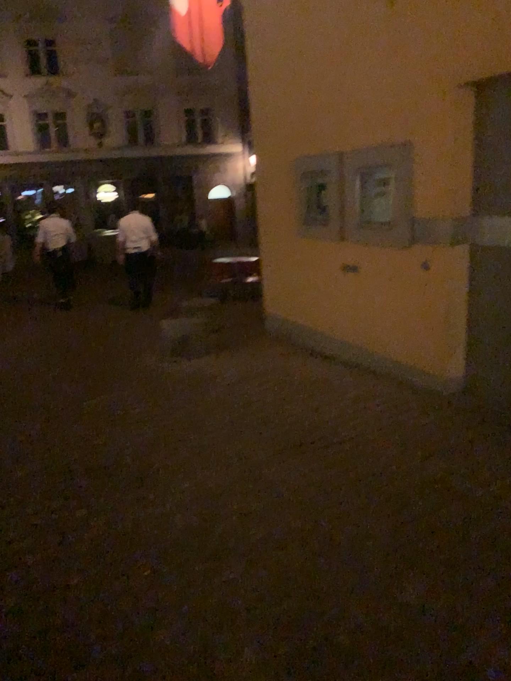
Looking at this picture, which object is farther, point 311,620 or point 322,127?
point 322,127

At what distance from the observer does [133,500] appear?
294 cm

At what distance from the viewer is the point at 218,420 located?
4012mm

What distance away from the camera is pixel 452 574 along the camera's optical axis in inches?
88.0

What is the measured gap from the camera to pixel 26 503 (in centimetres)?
295

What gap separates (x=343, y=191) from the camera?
168 inches

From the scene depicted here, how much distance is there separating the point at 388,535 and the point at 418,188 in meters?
2.33

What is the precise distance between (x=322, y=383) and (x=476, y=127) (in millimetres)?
2165

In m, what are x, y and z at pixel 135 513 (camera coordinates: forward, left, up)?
(2.81, 0.59, -0.90)

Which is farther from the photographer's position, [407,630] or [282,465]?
[282,465]

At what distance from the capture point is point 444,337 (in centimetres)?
391

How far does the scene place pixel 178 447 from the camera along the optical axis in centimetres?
360

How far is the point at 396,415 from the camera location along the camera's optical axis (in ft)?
12.5

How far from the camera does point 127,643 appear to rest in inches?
77.1

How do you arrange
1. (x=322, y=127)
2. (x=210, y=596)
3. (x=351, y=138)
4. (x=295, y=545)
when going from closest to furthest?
(x=210, y=596)
(x=295, y=545)
(x=351, y=138)
(x=322, y=127)

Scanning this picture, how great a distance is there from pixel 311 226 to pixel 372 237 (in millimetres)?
748

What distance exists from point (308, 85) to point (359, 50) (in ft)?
2.71

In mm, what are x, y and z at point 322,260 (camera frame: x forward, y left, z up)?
(4812, -576, 615)

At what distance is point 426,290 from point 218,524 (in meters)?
2.23

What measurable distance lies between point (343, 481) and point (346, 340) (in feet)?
6.30

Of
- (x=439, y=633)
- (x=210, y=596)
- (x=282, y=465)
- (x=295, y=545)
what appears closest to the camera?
(x=439, y=633)

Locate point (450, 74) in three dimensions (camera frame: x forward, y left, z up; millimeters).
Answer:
(3453, -1193, 1578)

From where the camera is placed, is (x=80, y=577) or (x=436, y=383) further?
(x=436, y=383)
